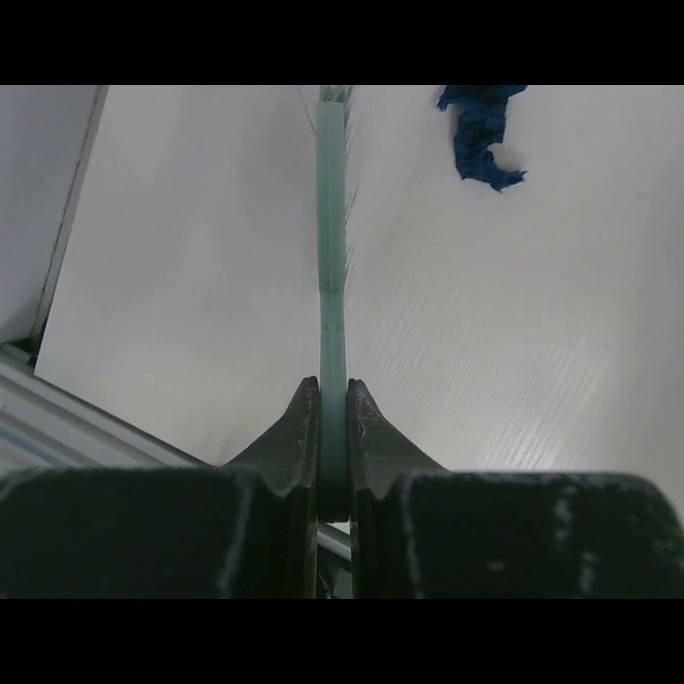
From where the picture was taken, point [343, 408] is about 12.8 cm away.
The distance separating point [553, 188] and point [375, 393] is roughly 17.1 cm.
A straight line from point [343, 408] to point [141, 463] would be 28.2 cm long.
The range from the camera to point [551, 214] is 27.2 cm.
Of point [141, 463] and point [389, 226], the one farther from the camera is point [141, 463].
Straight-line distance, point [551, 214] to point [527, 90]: 7.4 cm.
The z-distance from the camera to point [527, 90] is 26.1 cm.
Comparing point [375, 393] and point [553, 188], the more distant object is point [375, 393].
